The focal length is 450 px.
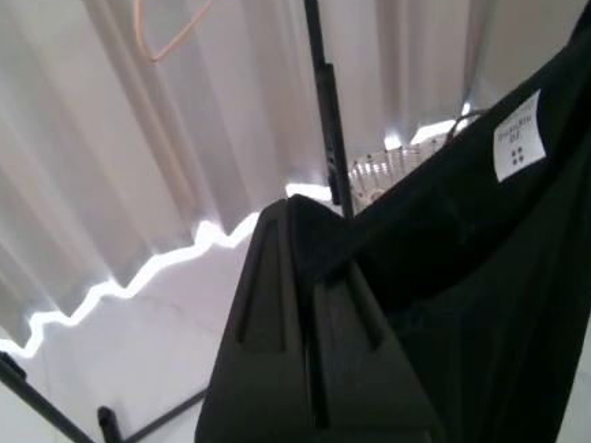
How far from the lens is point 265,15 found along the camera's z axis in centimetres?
103.1

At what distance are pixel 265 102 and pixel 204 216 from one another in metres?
0.354

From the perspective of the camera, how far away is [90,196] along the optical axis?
1.031m

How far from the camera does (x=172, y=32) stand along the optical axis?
952mm

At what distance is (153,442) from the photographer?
3.532 feet

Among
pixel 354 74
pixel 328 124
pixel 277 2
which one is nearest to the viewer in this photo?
pixel 328 124

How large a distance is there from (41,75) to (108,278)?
547mm

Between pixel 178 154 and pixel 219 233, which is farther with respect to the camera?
pixel 219 233

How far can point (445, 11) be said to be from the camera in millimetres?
1361

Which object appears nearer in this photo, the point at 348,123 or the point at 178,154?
the point at 178,154

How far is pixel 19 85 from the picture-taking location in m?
0.845

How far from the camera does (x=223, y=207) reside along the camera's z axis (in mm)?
1252

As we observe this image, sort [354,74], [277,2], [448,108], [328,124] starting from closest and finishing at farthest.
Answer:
[328,124]
[277,2]
[354,74]
[448,108]

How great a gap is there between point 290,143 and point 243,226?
0.285m

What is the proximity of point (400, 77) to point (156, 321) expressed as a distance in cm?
103.2

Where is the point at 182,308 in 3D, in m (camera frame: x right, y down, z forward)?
(-0.351, 0.270, 1.345)

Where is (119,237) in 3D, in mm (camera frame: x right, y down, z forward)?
(-461, 43, 1125)

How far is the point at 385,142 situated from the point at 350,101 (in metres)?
0.226

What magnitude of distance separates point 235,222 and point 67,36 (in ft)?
2.127

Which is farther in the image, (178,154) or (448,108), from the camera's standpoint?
(448,108)

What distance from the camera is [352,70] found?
4.060 feet

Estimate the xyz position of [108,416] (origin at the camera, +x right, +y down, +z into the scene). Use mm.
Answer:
(-487, 511, 1109)

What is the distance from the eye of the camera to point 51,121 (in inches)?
35.64
